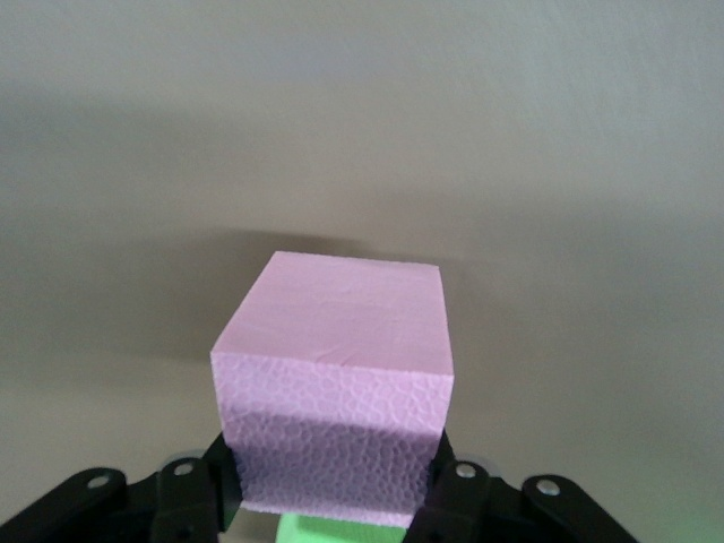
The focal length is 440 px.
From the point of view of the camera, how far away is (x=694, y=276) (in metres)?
0.227

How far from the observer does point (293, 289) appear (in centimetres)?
13.4

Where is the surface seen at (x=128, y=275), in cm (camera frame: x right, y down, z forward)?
(-11.5, 0.0, 21.1)

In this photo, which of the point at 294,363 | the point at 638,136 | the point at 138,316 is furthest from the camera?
the point at 138,316

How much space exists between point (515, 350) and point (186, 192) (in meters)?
0.185

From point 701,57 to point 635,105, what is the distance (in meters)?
0.031

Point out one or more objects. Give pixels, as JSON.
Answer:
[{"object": "green block", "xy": [322, 529]}]

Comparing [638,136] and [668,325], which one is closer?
[638,136]

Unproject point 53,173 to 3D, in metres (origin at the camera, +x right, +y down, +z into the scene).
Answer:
(-0.136, -0.045, 0.190)

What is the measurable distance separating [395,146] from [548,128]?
0.068 m

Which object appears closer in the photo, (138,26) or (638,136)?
(138,26)

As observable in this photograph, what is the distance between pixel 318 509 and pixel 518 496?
0.194ft

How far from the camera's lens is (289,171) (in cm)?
19.5

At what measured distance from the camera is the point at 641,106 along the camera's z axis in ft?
0.628

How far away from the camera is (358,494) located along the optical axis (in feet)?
0.418

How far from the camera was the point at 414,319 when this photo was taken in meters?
0.124

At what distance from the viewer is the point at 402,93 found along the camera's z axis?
18.5 cm

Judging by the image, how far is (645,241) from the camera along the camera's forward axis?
218mm
